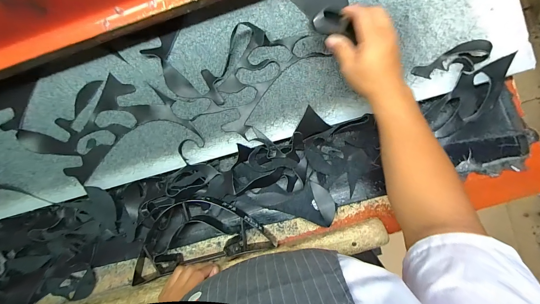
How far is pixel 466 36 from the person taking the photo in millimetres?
408

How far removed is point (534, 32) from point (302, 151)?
176.0cm

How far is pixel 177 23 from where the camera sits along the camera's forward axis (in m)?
0.423

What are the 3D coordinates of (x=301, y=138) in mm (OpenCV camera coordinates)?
(56, -24, 434)

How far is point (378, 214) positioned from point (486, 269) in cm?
21.3

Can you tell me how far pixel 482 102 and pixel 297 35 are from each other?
1.124 ft

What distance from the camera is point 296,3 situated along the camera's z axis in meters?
0.424

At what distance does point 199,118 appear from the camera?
439mm

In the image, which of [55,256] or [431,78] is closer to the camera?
[431,78]

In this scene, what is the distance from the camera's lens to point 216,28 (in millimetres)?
432

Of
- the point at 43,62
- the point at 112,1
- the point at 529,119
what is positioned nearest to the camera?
the point at 112,1

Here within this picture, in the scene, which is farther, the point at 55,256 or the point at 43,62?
the point at 55,256

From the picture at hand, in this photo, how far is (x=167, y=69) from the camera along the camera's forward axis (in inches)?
17.12

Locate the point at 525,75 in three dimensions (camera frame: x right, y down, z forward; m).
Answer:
(1.460, -0.438, 1.397)

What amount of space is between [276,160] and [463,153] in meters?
0.330

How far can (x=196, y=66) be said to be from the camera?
435 millimetres

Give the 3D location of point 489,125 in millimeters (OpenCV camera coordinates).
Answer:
(388, -47, 431)

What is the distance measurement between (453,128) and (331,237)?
29.5 cm

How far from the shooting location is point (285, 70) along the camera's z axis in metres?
0.428

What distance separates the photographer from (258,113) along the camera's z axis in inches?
17.11

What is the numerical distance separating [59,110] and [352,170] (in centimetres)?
54.2

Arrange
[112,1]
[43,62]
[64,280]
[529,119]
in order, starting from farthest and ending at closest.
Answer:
[529,119], [64,280], [43,62], [112,1]
